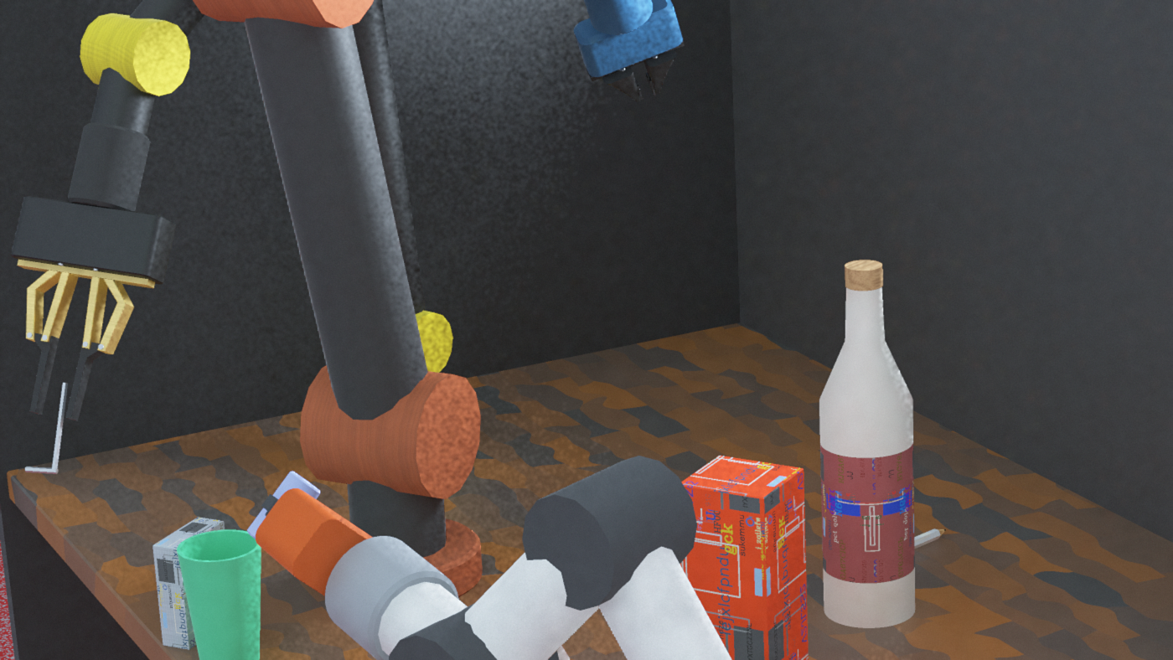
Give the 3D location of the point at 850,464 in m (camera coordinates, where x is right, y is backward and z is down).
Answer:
(0.213, -2.213, 0.109)

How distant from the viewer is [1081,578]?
233.0cm

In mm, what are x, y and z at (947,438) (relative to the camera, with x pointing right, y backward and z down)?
(352, -2669, 106)

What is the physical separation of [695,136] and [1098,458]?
0.68m

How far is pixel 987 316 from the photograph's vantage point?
8.518 feet

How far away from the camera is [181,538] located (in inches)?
89.39

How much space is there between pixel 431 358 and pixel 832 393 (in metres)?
0.56

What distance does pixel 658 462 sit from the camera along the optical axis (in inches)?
68.85

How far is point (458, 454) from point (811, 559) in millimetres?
326

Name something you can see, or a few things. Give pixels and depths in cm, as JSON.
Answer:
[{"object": "bottle", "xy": [867, 469], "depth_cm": 221.0}]

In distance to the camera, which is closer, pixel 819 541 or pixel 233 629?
pixel 233 629

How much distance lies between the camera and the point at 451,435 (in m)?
2.33

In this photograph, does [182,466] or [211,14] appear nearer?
[211,14]

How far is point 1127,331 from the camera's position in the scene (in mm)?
2399

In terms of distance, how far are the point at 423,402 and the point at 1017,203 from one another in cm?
60.8

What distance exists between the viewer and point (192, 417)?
2.78 meters

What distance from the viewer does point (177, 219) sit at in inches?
107.07

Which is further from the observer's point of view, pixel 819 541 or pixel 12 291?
pixel 12 291
